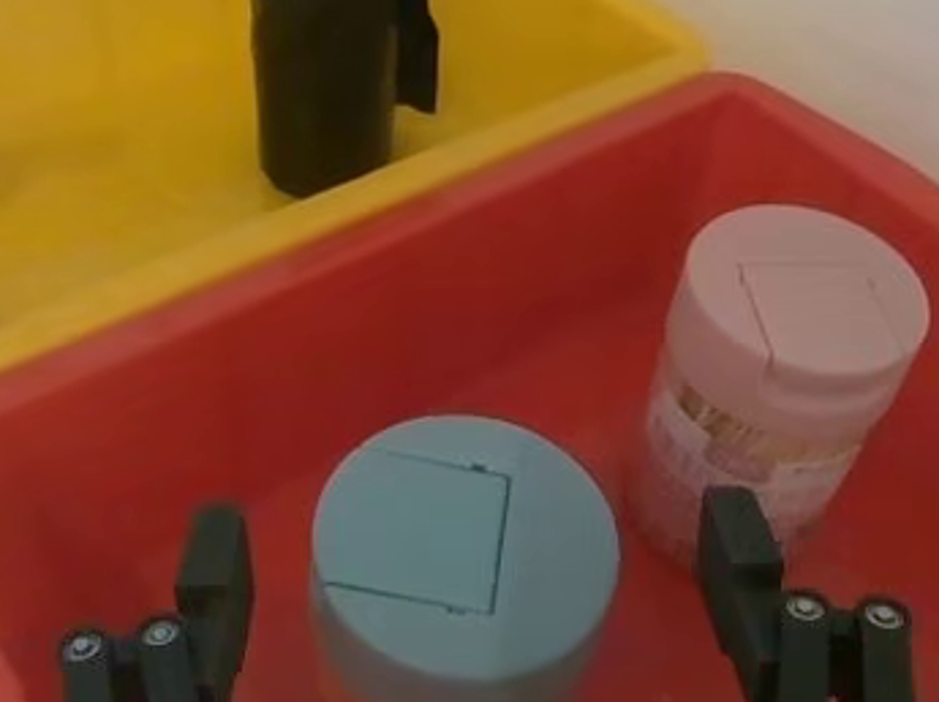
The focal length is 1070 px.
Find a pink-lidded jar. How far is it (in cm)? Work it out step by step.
Location: (798, 316)
Endpoints: (661, 358), (874, 423)
Apparent span = sqrt((874 - 661)**2 + (423 - 358)**2) = 223 px
Actual span ~ 4.3 cm
Depth = focal length * actual span / apparent span = 1070 * 4.3 / 223 = 20.6 cm
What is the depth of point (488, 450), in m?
0.176
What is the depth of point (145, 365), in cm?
21.0
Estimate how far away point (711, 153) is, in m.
0.291
